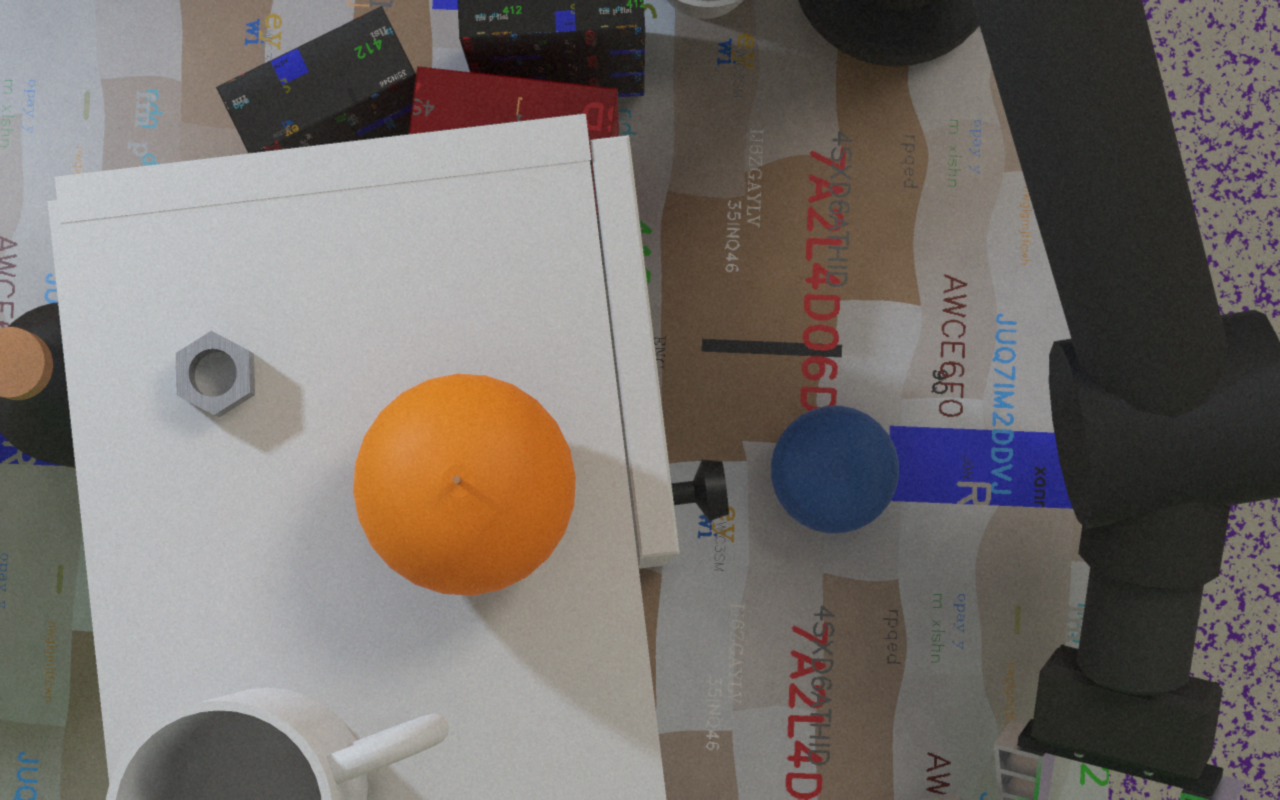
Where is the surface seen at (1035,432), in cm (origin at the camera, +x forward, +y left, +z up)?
(145.7, -21.1, -1.7)

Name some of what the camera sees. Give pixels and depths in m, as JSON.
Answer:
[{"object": "box", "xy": [557, 41], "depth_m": 1.311}, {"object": "ball", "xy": [834, 469], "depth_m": 1.388}]

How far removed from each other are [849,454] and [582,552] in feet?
1.465

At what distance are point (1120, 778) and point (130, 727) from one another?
153.3 cm

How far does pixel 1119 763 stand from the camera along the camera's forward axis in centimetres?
129.6

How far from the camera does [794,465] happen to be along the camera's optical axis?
4.584 ft

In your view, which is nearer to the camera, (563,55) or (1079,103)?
(1079,103)

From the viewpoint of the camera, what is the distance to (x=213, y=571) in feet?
3.156

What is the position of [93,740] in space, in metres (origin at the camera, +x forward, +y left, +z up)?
(1.445, 0.289, -0.180)

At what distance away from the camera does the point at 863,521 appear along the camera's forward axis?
55.39 inches

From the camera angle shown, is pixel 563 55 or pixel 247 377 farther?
pixel 563 55

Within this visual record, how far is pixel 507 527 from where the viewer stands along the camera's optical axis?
89.9cm

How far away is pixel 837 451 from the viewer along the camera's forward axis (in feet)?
4.560

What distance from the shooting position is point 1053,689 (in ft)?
4.241

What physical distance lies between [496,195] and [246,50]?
53.7 cm

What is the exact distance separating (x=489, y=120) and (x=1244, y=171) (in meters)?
1.258

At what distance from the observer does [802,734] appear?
4.742 feet

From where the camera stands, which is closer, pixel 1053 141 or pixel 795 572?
pixel 1053 141
